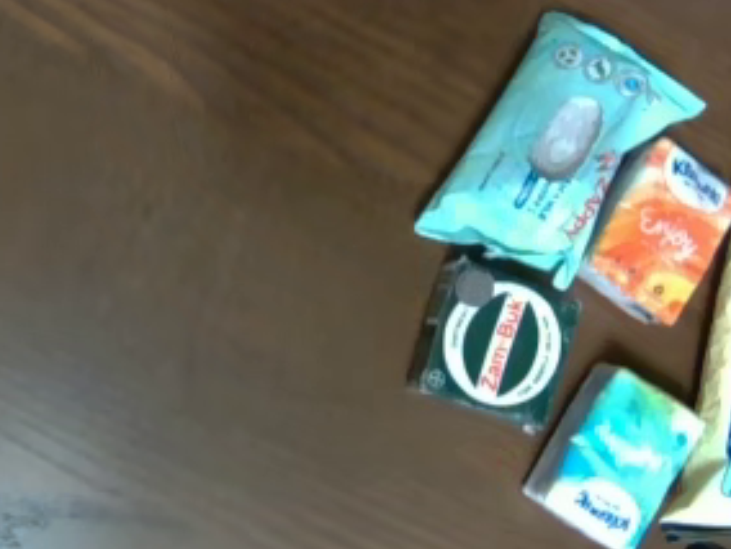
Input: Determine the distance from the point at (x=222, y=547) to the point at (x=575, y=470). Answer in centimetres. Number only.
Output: 16.6
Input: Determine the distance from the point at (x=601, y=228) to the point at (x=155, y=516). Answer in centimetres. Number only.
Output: 24.3
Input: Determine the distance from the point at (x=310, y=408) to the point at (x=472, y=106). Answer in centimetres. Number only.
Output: 16.5
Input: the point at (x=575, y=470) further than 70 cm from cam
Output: nope
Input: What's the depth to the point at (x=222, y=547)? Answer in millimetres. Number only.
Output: 380
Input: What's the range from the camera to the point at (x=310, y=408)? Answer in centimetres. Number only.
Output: 39.2
